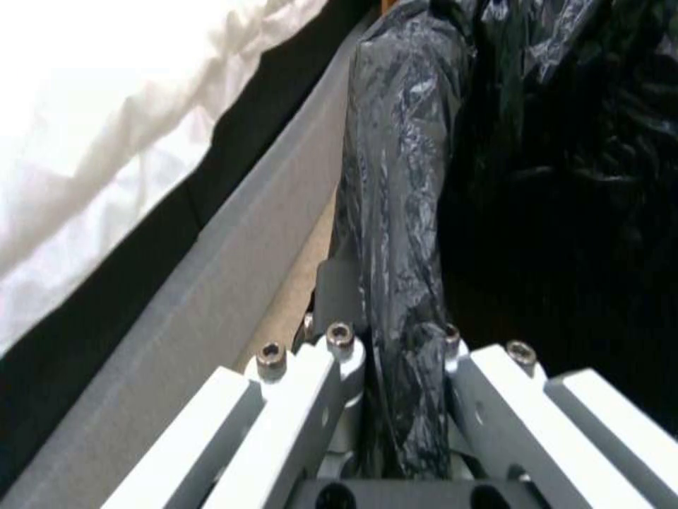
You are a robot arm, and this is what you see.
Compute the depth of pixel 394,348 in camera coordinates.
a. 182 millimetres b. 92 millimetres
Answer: b.
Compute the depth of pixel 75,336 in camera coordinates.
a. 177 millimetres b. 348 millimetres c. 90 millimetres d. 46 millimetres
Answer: b.
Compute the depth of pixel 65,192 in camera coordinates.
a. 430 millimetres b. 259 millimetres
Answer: b.
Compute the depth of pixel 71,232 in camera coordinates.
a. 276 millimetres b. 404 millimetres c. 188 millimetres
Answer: a.
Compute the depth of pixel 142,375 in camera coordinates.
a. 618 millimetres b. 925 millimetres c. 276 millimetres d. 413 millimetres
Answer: d.
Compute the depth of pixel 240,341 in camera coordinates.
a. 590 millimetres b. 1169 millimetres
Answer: a.
